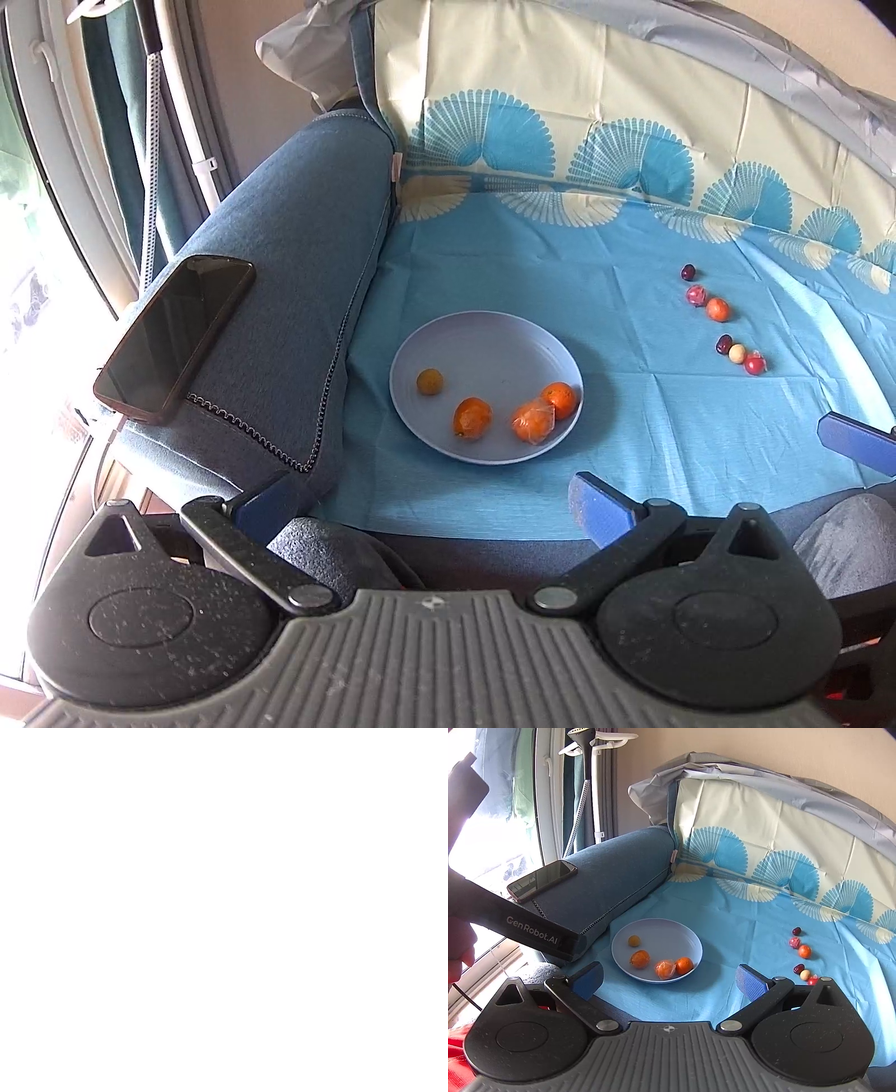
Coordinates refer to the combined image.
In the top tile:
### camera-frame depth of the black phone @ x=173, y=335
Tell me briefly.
10.6 inches from the camera.

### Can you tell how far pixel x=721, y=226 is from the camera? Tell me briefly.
Somewhere near 26.4 inches.

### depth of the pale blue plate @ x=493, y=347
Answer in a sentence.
Its depth is about 18.6 inches.

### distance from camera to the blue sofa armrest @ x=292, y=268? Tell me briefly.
Maybe 14.6 inches.

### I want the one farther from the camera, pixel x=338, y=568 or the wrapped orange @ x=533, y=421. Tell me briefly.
the wrapped orange @ x=533, y=421

